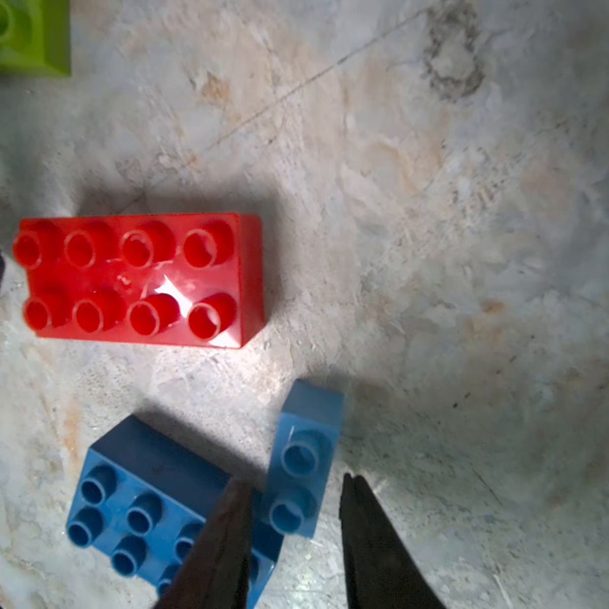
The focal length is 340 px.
direction to move the lime-green lego brick near (41, 56) to reach the tiny light-blue brick near (312, 415), left or right: right
Vertical direction of the lime-green lego brick near (41, 56) from the tiny light-blue brick near (312, 415) in the frame: up
